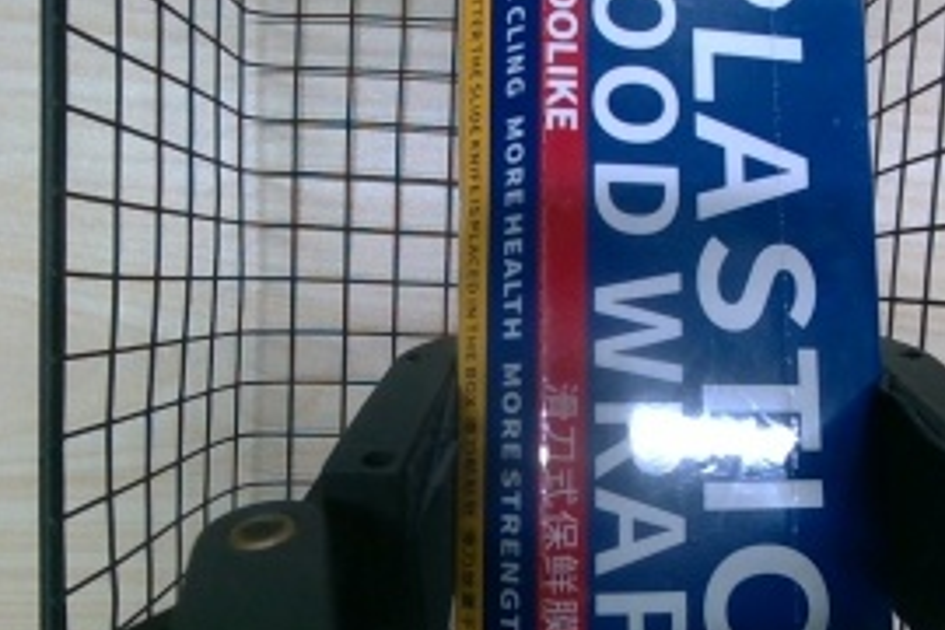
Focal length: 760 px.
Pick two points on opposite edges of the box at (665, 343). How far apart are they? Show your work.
True span: about 4.8 cm
Endpoints: (463, 343), (876, 343)
Span in the image = 876 - 463 = 413 px
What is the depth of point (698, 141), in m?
0.09
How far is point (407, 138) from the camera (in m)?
0.19
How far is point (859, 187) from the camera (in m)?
0.09
